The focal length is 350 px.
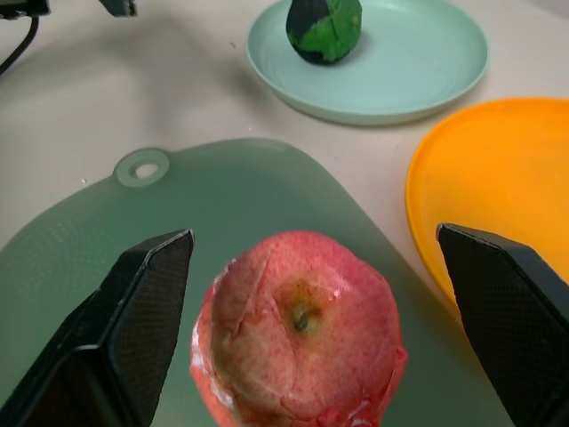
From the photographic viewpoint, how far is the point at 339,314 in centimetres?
10.7

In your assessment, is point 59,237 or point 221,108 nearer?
point 59,237

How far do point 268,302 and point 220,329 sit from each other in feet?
0.054

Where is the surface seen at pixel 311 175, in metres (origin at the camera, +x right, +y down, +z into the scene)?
(0.021, -0.025, 0.233)

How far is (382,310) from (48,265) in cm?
18.9

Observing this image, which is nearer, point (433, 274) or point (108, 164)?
point (433, 274)

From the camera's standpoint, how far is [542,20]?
1.112 feet

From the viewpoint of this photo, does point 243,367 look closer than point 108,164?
Yes

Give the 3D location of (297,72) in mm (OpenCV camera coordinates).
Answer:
(15, -119, 296)

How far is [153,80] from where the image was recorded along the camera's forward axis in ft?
0.989

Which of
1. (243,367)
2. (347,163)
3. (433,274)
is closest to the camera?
(243,367)

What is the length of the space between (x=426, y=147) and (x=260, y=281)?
0.172 meters

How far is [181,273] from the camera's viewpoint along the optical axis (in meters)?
0.089

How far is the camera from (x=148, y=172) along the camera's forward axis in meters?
0.238

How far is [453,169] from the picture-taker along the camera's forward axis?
0.227 m

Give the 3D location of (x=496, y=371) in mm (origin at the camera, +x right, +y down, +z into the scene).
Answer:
(47, 34, 75)

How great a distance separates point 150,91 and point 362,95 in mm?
174

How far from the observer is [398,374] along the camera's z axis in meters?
0.108

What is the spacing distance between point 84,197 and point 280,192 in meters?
0.128

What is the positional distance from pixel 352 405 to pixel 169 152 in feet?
0.673

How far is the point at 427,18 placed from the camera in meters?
0.329

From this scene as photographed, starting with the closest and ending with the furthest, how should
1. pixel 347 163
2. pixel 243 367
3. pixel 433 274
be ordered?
pixel 243 367 → pixel 433 274 → pixel 347 163

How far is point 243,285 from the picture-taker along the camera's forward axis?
0.111 meters
